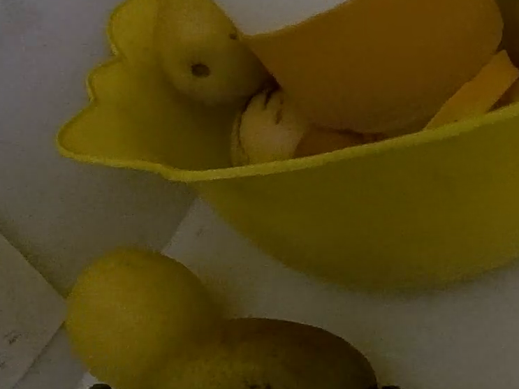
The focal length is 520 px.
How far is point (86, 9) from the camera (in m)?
0.202
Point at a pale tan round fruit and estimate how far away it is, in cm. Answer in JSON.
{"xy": [135, 304], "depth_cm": 17.5}
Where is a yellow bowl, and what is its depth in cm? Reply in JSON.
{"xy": [449, 203], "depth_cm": 11.4}
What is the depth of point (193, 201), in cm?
26.9
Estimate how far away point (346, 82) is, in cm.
13.7
